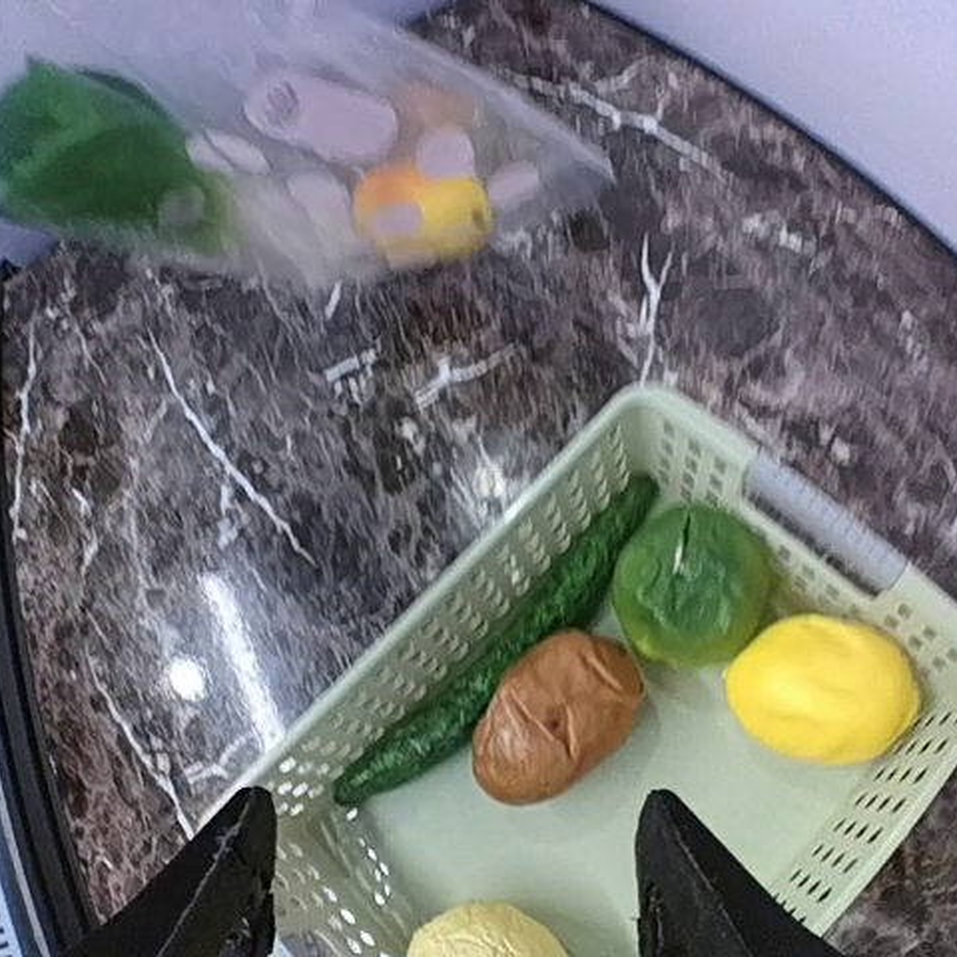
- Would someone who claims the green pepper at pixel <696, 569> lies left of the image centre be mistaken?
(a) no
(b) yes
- b
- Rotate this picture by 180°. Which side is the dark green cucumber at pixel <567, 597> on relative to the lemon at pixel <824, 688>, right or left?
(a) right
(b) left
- a
